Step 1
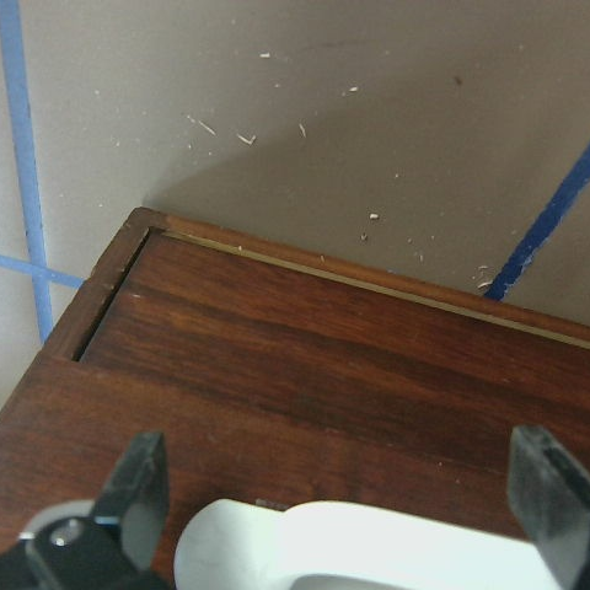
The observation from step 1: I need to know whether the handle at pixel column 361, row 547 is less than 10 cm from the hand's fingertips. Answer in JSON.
{"estimate": true}

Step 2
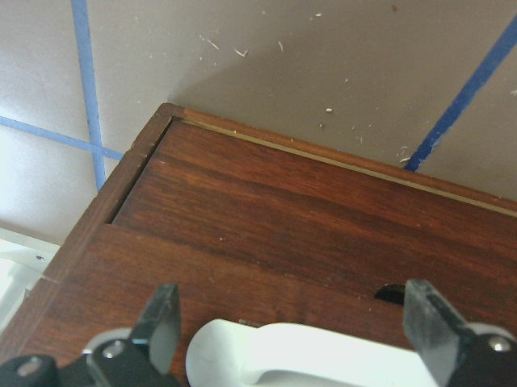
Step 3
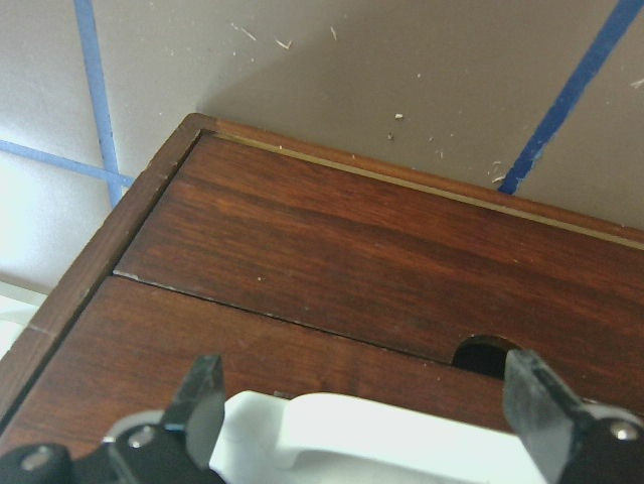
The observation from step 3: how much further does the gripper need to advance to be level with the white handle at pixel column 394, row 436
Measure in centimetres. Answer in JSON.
{"estimate_cm": 1.6}

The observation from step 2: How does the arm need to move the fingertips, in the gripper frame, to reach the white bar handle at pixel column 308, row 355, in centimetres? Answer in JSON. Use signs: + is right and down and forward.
{"right_cm": 0.9, "down_cm": 4.2, "forward_cm": 1.2}

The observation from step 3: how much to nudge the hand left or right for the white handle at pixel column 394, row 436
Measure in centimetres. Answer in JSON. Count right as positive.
{"right_cm": 1.3}

